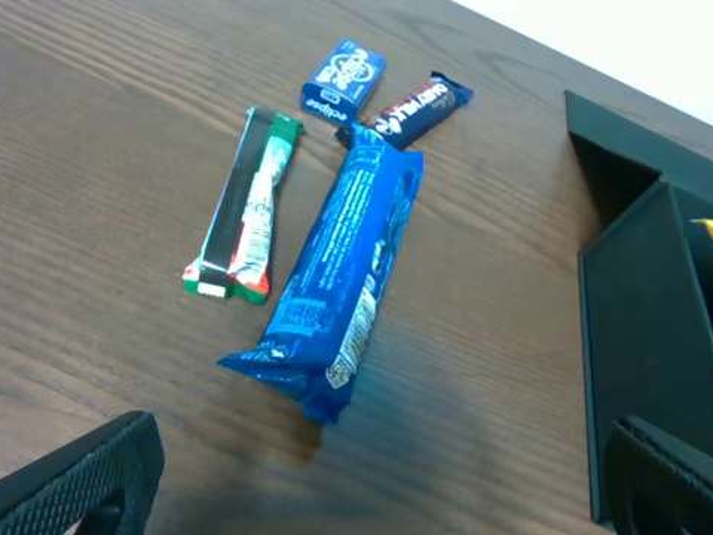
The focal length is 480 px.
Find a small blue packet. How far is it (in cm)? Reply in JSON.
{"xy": [336, 89], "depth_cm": 32.4}
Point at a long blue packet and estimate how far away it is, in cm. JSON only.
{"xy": [303, 358], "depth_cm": 18.6}
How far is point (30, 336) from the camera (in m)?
0.19
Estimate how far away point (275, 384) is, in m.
0.20
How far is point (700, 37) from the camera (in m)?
0.54
